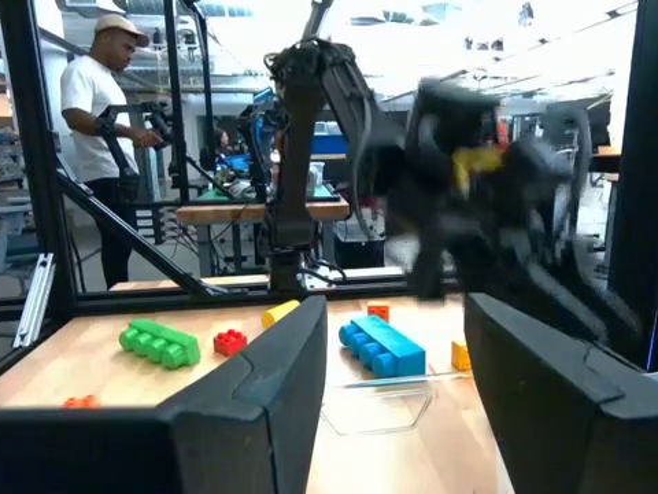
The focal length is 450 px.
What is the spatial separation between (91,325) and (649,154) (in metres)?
2.023

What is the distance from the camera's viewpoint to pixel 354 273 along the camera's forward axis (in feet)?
2.981

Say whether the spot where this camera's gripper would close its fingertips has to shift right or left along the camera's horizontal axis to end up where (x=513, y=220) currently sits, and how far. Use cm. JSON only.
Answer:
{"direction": "right", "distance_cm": 11.2}

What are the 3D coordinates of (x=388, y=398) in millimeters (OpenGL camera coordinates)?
(63, -159, -462)

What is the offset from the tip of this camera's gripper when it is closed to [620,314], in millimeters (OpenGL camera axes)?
(175, -26, -172)

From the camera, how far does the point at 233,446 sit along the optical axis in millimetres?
48

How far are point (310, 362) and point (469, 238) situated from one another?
0.221 metres

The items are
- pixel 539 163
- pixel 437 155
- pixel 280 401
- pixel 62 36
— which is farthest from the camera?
pixel 62 36

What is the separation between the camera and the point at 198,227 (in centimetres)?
232.1

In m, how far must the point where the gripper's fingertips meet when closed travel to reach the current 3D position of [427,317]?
0.607

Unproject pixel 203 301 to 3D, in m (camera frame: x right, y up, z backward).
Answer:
(-0.225, -0.098, -0.813)

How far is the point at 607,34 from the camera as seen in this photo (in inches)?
174.98

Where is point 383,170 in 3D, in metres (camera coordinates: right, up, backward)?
(0.048, 0.067, -0.392)

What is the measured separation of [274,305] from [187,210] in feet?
4.715

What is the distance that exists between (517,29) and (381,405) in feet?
17.859

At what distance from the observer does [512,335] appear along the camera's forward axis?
7.9cm

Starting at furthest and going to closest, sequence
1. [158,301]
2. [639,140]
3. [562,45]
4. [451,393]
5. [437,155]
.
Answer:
[562,45], [639,140], [158,301], [451,393], [437,155]

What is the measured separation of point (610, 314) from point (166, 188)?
265.3 cm

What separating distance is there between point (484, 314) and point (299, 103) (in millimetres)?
567

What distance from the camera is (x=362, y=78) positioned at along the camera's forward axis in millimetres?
494

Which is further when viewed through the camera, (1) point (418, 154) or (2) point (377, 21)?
(2) point (377, 21)

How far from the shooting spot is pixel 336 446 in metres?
0.391

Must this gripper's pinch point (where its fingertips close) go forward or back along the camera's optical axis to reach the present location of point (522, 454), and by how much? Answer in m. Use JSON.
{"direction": "back", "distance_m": 0.032}

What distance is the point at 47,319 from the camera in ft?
2.502

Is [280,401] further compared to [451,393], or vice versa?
[451,393]

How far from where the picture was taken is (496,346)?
85 mm
